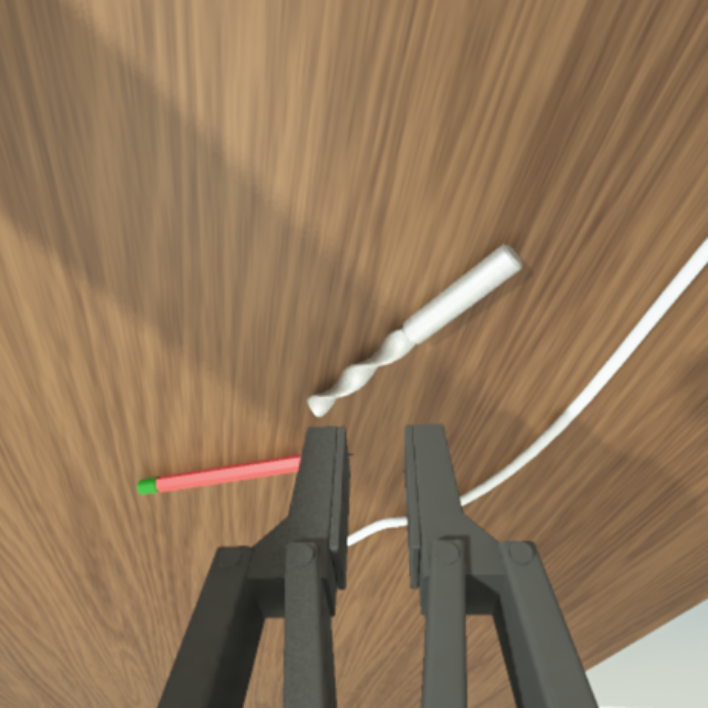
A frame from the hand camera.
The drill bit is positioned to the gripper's right.
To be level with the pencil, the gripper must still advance 8.2 cm.
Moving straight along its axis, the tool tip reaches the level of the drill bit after 7.6 cm.
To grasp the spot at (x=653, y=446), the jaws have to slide right.
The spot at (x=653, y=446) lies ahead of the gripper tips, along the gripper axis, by 8.8 cm.
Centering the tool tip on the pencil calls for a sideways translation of 9.0 cm left.
